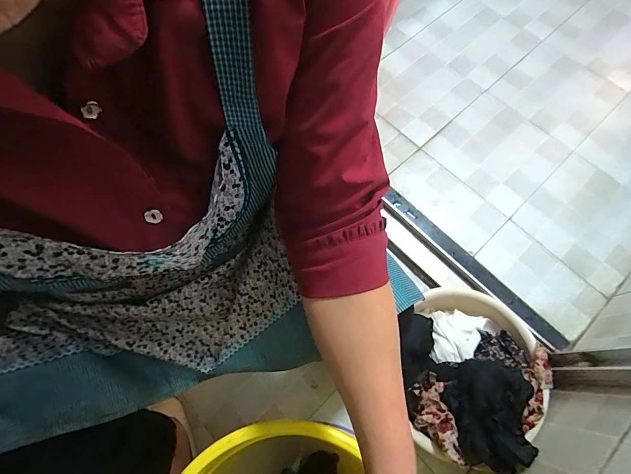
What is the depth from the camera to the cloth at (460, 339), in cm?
70.5
